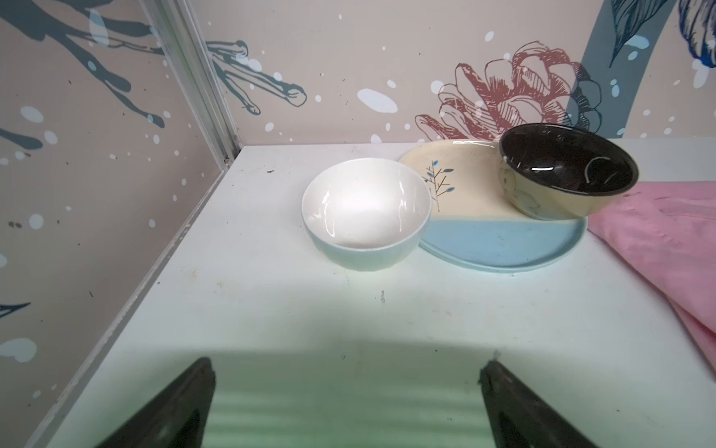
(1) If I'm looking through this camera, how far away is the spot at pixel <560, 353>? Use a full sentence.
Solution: The spot at pixel <560, 353> appears at a camera distance of 21 centimeters.
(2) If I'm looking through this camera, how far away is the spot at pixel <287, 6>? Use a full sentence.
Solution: The spot at pixel <287, 6> appears at a camera distance of 35 centimeters.
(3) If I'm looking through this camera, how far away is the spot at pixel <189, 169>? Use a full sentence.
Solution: The spot at pixel <189, 169> appears at a camera distance of 41 centimeters.
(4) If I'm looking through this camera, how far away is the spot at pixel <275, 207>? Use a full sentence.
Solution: The spot at pixel <275, 207> appears at a camera distance of 35 centimeters.
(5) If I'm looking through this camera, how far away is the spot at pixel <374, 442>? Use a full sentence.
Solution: The spot at pixel <374, 442> appears at a camera distance of 18 centimeters.
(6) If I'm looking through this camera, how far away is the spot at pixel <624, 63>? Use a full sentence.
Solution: The spot at pixel <624, 63> appears at a camera distance of 37 centimeters.
